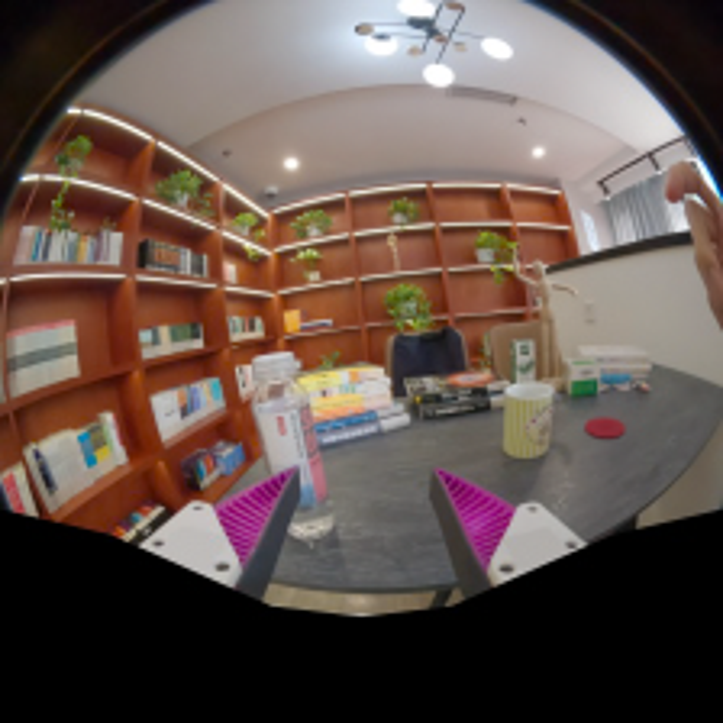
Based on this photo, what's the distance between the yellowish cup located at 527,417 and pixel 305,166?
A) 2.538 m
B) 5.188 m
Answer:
A
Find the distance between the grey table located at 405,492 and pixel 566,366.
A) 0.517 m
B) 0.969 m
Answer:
A
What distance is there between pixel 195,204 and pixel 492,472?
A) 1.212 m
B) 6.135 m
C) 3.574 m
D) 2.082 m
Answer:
D
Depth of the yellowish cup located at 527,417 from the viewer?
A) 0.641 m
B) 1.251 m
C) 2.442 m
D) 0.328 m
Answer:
D
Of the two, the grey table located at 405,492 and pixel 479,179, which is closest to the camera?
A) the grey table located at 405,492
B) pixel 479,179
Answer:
A
